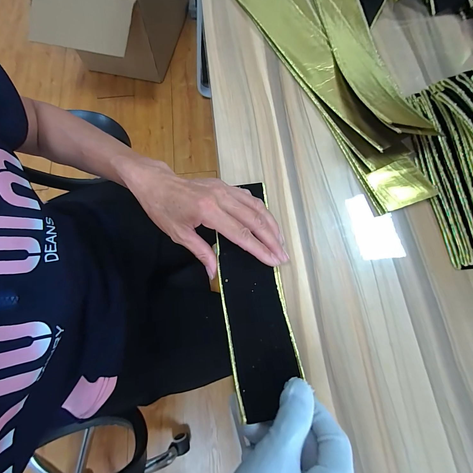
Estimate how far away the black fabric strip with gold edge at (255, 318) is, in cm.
23.8
